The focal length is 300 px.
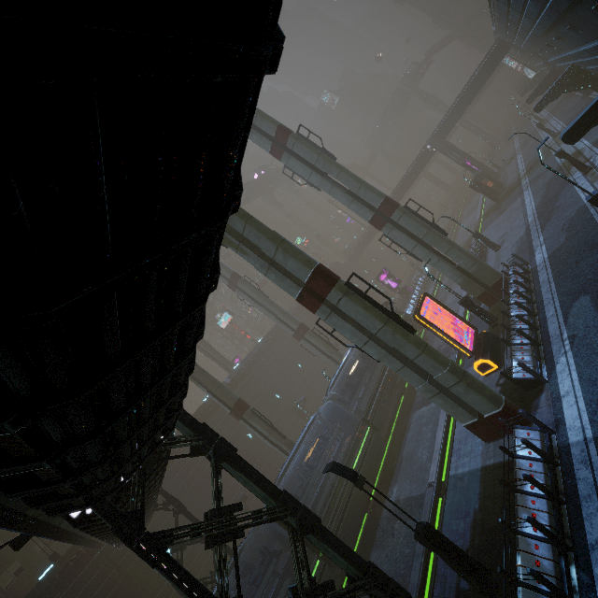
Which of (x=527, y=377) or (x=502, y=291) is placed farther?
(x=502, y=291)

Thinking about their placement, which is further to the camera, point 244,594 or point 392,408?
point 392,408

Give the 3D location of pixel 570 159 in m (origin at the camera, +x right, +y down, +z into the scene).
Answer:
(18.98, -9.77, 20.91)

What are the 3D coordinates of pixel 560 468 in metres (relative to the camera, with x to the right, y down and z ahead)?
(8.15, 5.30, 9.34)

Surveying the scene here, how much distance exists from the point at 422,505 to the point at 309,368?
28794 mm

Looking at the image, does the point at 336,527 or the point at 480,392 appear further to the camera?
the point at 336,527

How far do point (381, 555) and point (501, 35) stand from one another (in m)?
50.7

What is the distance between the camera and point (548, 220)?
70.4ft

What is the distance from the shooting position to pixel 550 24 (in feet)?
55.7

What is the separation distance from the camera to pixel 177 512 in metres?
18.1

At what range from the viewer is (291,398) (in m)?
39.8

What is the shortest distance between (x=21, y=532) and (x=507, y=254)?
101 feet

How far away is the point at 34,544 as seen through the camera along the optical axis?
102 ft

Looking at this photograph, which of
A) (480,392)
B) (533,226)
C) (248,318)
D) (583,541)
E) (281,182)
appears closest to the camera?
(583,541)

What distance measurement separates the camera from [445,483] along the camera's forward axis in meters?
14.6

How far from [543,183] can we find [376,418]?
26015 millimetres

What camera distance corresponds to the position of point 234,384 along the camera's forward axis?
126 ft

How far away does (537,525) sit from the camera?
307 inches

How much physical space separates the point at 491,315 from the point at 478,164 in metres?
39.7

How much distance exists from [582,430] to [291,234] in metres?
74.2

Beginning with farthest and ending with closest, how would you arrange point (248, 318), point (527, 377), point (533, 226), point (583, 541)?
point (248, 318), point (533, 226), point (527, 377), point (583, 541)

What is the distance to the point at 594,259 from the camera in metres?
14.4

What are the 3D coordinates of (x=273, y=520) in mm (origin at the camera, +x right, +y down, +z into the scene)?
(-756, 6529, 8797)
